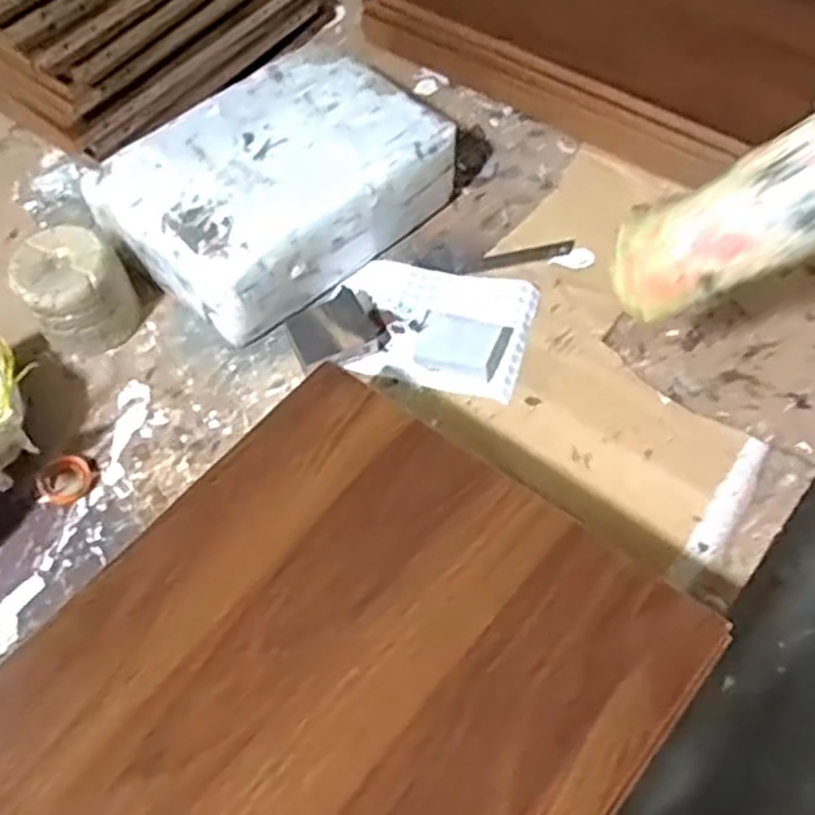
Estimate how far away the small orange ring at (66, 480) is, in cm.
66.4
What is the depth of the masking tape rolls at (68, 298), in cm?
71.9
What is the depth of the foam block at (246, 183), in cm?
76.4
